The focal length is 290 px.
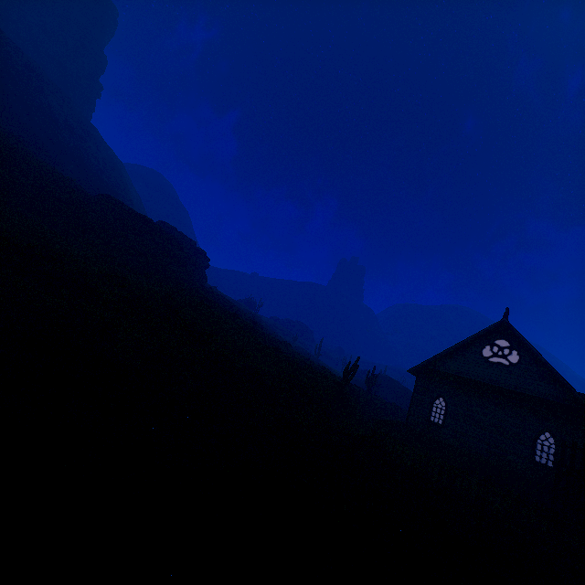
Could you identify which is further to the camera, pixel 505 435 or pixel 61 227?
pixel 61 227

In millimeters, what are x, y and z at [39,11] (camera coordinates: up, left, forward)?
(48287, 43419, 50250)

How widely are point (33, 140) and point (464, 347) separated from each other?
5223cm

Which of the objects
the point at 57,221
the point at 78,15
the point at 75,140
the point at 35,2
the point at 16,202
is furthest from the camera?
the point at 78,15

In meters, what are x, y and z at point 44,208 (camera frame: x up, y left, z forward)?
(6.52, 19.35, 22.81)

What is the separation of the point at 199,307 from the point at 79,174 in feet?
113

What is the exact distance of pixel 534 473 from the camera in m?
17.2

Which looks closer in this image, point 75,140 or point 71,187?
point 71,187

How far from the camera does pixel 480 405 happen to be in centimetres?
2009

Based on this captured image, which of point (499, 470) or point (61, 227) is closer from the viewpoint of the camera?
point (499, 470)

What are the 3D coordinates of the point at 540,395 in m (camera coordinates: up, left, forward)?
(-6.46, -15.59, 18.38)

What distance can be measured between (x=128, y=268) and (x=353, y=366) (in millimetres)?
20352

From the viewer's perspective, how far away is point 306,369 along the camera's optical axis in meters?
22.5

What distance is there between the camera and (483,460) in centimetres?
1881

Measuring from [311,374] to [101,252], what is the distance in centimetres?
1881

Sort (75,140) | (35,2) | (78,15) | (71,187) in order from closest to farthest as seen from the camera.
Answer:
1. (71,187)
2. (75,140)
3. (35,2)
4. (78,15)

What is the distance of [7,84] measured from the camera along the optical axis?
123ft

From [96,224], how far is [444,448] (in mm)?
34431

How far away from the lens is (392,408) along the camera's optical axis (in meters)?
34.2

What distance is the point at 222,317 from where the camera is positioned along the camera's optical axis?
24.5 meters

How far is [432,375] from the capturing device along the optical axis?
22359 mm

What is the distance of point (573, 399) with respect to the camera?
56.8 feet

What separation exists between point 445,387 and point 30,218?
32796 mm
